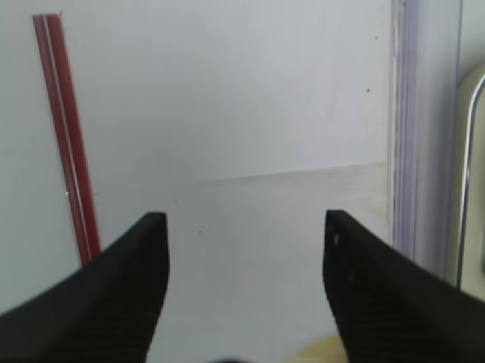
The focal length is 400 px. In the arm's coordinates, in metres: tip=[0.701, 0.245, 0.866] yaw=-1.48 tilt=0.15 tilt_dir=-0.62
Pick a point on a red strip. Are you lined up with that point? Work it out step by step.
Red strip: pixel (48, 24)
Spot straight below the gripper: (228, 162)
Error right in the picture ≈ -0.077 m
Error up in the picture ≈ 0.066 m
Picture right, in the arm's axes = (cos(yaw), sin(yaw)) = (cos(-1.48), sin(-1.48)) = (0.091, -0.996)
Picture up, in the arm's axes = (-sin(yaw), cos(yaw)) = (0.996, 0.091)
Move = error right · picture right + error up · picture up = -0.077 · (0.091, -0.996) + 0.066 · (0.996, 0.091) = (0.059, 0.083) m
New position = tip + move = (0.701, 0.245) + (0.059, 0.083) = (0.760, 0.328) m
Length of the move = √(0.059² + 0.083²) = 0.102 m
Lined up (within 0.02 m)? 0.102 ≥ 0.02, so no
